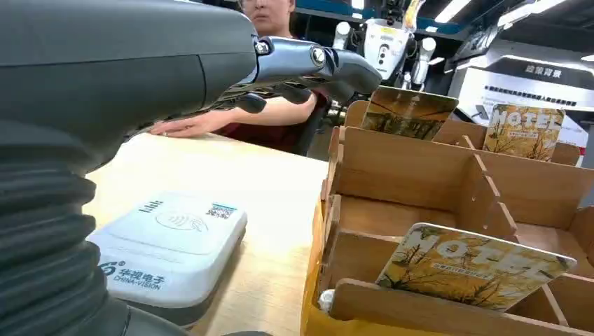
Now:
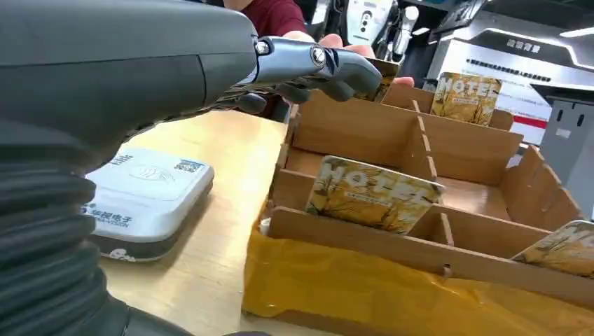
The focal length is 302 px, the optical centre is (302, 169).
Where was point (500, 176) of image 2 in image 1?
[571, 217]
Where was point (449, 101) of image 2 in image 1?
[504, 135]
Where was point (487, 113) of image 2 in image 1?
[549, 146]
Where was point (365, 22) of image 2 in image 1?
[382, 55]
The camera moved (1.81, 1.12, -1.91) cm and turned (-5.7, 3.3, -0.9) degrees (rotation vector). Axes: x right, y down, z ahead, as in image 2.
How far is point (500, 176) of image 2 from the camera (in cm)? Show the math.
In image 1: (571, 217)
Lens distortion: small
With the camera's turn undone = (571, 217) rotated by (5.7, -3.3, 0.9) degrees = (538, 189)
Disparity in x = 538 - 500 = 38 px
Pixels from centre = 538 - 302 = 236 px
Depth = (focal length · move right - pixels from centre · move ahead) / disparity = (302 · 1.81 - 236 · (-1.91)) / 38 = (546.62 - (-450.76)) / 38 = 997.38 / 38 = 26.2 cm
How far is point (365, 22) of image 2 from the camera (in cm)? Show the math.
In image 1: (382, 55)
Lens distortion: small
With the camera's turn undone = (382, 55) rotated by (5.7, -3.3, 0.9) degrees = (369, 22)
Disparity in x = 369 - 365 = 4 px, too small to triangulate
Depth ≈ 169.5 cm
